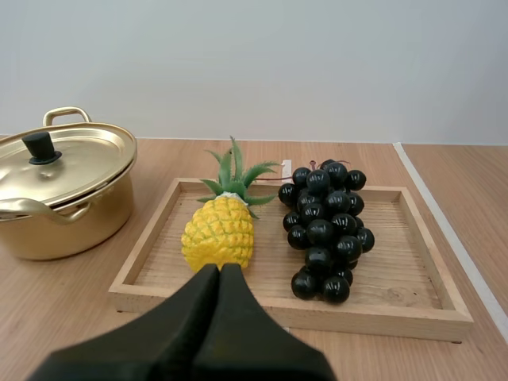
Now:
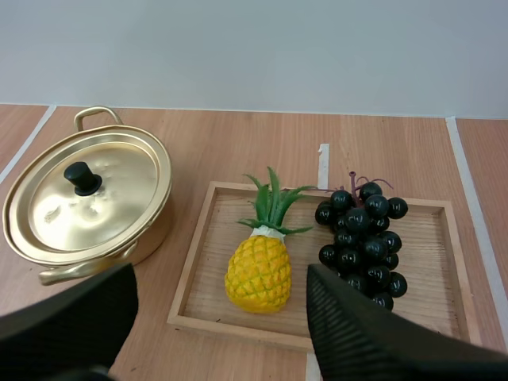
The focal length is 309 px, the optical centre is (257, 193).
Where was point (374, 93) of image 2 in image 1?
[328, 119]
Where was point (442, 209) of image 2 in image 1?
[400, 193]
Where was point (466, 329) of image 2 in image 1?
[441, 282]
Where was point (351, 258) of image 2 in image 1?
[314, 211]
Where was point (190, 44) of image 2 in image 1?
[167, 70]
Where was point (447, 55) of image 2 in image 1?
[383, 82]
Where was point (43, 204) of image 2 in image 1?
out of view
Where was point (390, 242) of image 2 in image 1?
[352, 201]
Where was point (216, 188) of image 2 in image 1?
[180, 182]
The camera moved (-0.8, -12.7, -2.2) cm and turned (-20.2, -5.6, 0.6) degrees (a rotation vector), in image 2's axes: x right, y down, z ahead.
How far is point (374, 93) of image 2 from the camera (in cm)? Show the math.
Match in image 1: (328, 119)
Lens distortion: small
Without the rotation = (328, 119) rotated by (20.2, 5.6, -0.6) degrees = (375, -19)
Disparity in y = -19 − 93 = -112 px
Pixels from centre = -19 − 193 = -212 px
Depth = (focal length × move down − pixels from centre × move ahead) / disparity = (309 × (-12.7) − (-212) × (-2.2)) / (-112) = (-3924.3 − 466.4) / (-112) = -4390.7 / (-112) = 39.2 cm
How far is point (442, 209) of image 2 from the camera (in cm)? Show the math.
Match in image 1: (400, 193)
Lens distortion: small
Without the rotation = (400, 193) rotated by (20.2, 5.6, -0.6) degrees = (450, 74)
Disparity in y = 74 − 209 = -135 px
Pixels from centre = 74 − 193 = -119 px
Depth = (focal length × move down − pixels from centre × move ahead) / disparity = (309 × (-12.7) − (-119) × (-2.2)) / (-135) = (-3924.3 − 261.8) / (-135) = -4186.1 / (-135) = 31.0 cm
